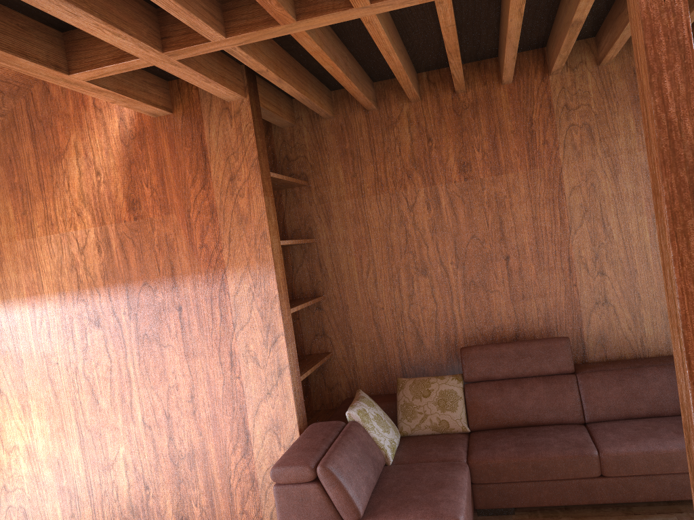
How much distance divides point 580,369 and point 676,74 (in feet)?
10.7

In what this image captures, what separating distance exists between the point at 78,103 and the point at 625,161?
3143mm

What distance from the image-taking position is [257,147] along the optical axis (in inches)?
123

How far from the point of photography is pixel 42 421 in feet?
11.5

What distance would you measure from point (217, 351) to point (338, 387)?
1035 mm

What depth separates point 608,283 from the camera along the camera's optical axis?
359 centimetres

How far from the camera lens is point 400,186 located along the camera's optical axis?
382cm

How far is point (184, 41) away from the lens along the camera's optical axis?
2302 mm

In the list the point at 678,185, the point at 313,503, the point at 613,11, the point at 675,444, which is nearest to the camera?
the point at 678,185

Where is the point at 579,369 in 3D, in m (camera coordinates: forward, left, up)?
(3.48, -1.29, -0.61)

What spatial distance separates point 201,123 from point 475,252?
1788 millimetres

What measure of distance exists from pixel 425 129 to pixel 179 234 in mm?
1629

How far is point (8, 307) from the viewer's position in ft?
11.5

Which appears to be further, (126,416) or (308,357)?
(308,357)

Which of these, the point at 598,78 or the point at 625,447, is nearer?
the point at 625,447

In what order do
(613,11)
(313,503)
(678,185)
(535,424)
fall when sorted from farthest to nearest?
1. (535,424)
2. (613,11)
3. (313,503)
4. (678,185)

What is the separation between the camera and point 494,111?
12.0ft

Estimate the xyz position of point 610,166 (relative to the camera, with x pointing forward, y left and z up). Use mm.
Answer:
(3550, -1497, 575)

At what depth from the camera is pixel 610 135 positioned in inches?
139

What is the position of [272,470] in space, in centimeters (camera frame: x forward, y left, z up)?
(260, 36, -90)

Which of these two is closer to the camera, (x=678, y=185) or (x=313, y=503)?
(x=678, y=185)

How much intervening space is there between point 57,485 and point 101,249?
1.42 metres

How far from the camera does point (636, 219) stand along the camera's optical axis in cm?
353
